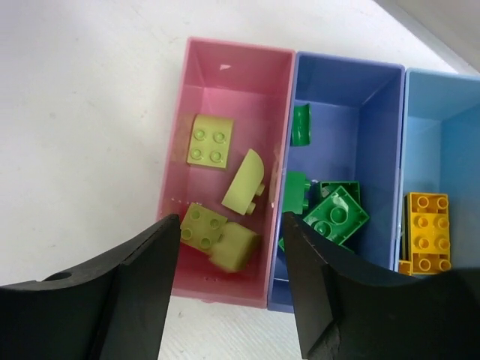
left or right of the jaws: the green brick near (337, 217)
Right.

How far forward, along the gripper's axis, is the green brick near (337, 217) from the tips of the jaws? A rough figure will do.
~37 mm.

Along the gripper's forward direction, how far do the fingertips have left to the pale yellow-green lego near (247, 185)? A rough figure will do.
~59 mm.

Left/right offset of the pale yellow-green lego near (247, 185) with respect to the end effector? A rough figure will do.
Right by 10 mm.

